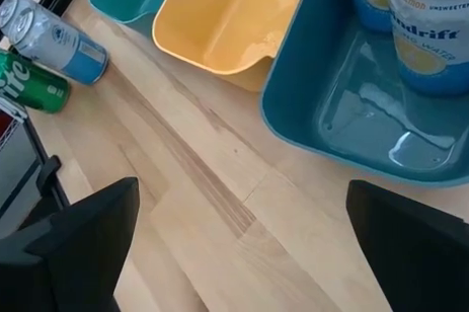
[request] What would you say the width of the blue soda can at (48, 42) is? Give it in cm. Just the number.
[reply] 6.3
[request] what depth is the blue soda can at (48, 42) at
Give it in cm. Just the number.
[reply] 42.1
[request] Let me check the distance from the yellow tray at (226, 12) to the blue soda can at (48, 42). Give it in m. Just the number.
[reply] 0.232
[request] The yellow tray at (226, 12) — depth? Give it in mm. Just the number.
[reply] 388
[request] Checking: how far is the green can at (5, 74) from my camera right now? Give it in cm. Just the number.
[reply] 44.7
